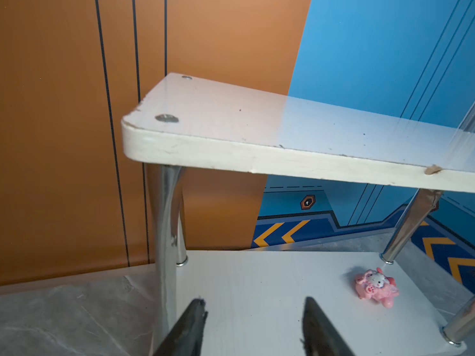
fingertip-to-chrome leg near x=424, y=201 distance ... 42.4 centimeters
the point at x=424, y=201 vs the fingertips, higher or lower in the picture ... higher
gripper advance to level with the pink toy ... 20.3 centimeters
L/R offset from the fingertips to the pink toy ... 22.3 centimeters to the right
